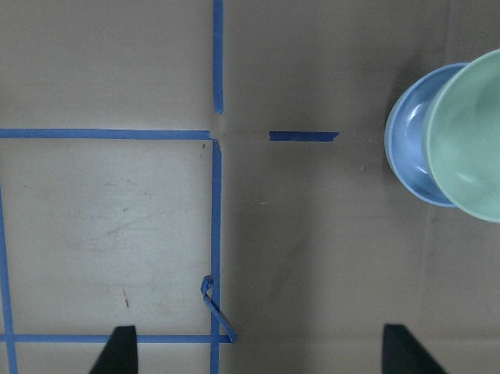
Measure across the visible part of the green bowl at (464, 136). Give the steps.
True span ≈ 12.1 cm
Opposite edges: (464, 68), (464, 210)
Span in the image = 210 - 68 = 142 px
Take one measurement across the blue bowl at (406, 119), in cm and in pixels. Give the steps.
True span ≈ 11.8 cm
Opposite edges: (417, 196), (427, 74)
Span in the image = √((427 - 417)² + (196 - 74)²) = 122 px
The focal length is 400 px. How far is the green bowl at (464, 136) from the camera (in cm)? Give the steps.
Distance = focal length × true span / span in the image = 400 × 12.1 / 142 = 34.1 cm
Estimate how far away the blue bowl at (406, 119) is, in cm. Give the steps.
Distance = focal length × true span / span in the image = 400 × 11.8 / 122 = 38.7 cm
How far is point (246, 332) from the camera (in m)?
0.472
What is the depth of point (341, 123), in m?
0.428
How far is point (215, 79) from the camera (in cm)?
41.8
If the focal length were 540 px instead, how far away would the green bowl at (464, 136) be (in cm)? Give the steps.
Distance = focal length × true span / span in the image = 540 × 12.1 / 142 = 46.0 cm
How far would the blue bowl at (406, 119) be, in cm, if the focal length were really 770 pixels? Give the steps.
Distance = focal length × true span / span in the image = 770 × 11.8 / 122 = 74.5 cm
